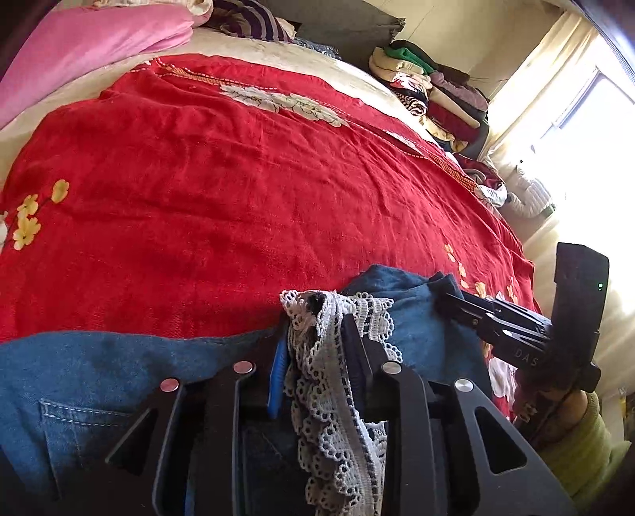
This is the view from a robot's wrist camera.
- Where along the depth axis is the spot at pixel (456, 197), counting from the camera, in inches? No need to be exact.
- Roughly 16 in.
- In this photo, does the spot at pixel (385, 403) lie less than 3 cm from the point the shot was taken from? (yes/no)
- No
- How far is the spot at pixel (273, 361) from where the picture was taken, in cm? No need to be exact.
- Estimated at 8 cm.
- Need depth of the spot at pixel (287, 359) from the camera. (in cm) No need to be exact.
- 9 cm.
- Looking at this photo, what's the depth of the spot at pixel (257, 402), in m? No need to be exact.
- I'd estimate 0.07 m.
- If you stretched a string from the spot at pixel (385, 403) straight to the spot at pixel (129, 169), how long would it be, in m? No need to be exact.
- approx 0.20 m
